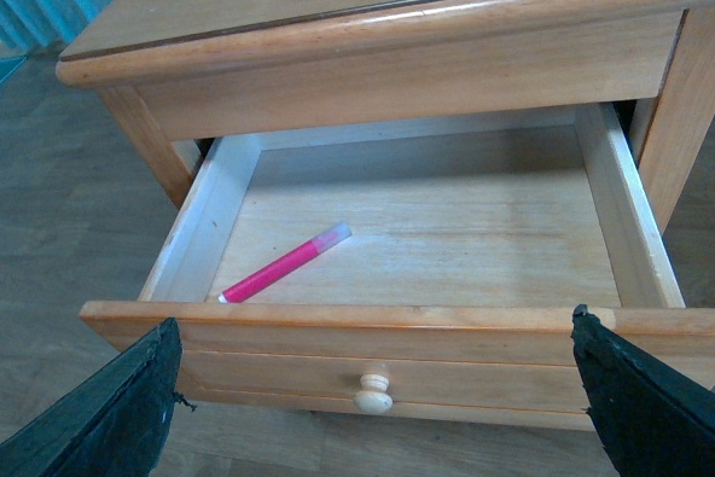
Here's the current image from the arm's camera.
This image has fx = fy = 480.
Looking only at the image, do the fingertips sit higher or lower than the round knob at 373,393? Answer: higher
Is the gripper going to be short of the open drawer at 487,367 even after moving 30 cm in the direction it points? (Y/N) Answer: N
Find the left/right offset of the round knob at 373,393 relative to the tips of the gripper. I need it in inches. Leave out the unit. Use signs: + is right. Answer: 0.7
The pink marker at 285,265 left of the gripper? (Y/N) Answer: Y
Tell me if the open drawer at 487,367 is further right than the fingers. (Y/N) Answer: Y
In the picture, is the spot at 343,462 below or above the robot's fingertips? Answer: below
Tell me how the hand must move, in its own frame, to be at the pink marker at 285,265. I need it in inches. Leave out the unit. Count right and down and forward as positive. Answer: -1.9, 6.8, 10.7
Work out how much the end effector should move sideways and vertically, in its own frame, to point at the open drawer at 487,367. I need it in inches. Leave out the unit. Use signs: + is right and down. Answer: 3.2, 5.3
